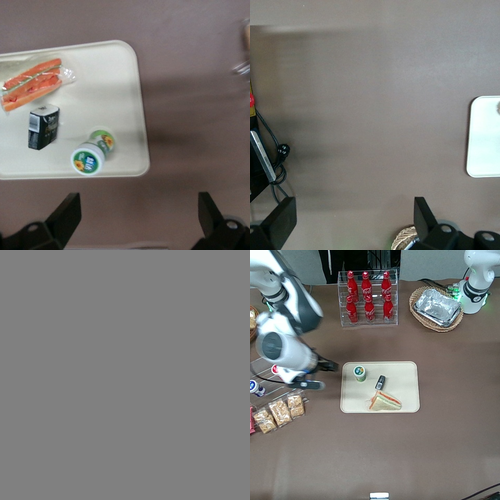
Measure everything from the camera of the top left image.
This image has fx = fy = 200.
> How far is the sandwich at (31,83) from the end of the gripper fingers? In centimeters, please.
27.2 cm.
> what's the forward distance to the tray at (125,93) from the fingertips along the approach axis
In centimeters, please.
22.6 cm.
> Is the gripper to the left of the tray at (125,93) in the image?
Nope.
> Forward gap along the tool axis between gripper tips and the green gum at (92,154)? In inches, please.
6.8 in.
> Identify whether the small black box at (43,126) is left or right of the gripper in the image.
Left.
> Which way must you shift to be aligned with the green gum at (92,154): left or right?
Left.
